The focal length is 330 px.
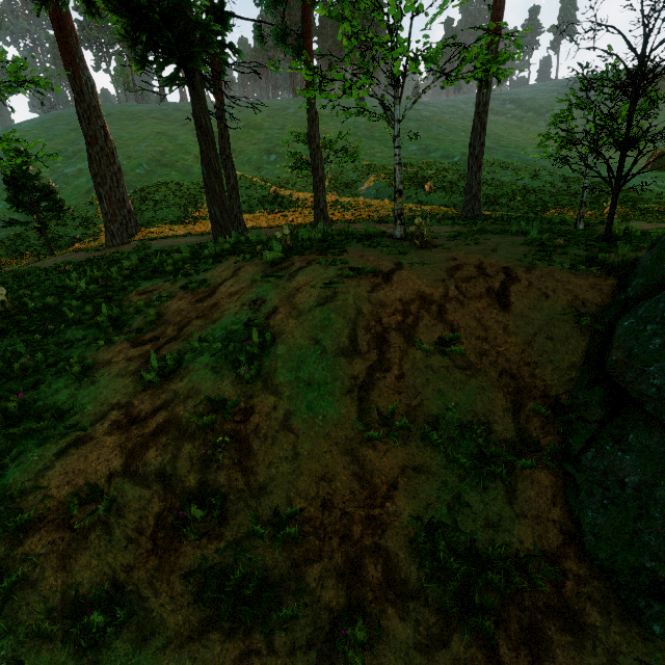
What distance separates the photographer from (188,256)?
1113cm

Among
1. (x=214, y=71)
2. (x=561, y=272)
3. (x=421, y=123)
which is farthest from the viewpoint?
(x=421, y=123)

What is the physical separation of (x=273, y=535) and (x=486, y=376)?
13.1 feet

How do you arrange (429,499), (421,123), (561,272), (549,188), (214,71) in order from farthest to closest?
(421,123) > (549,188) > (214,71) > (561,272) > (429,499)

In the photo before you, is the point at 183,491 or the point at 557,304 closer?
the point at 183,491

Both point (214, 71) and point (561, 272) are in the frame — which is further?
point (214, 71)

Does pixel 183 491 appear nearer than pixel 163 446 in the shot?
Yes

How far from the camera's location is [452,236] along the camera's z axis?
10.3 metres

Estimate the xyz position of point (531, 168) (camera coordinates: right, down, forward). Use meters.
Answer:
(18.44, -15.17, 30.81)

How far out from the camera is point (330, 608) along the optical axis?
4262 mm

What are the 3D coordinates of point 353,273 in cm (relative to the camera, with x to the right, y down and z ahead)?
(43, -119, 675)

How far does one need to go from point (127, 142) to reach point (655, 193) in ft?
186

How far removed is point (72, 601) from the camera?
3963 millimetres

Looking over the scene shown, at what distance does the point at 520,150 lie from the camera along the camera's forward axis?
41.1 m

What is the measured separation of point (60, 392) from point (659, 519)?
366 inches

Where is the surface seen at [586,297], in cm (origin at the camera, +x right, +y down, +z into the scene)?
(452, -62, 592)

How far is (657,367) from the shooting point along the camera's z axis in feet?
14.9

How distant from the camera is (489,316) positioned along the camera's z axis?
19.4 feet

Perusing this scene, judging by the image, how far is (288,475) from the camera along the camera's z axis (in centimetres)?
485

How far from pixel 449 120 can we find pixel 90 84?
6657cm

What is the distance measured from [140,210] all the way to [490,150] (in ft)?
119

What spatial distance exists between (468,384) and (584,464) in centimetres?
181

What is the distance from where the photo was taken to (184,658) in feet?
12.7
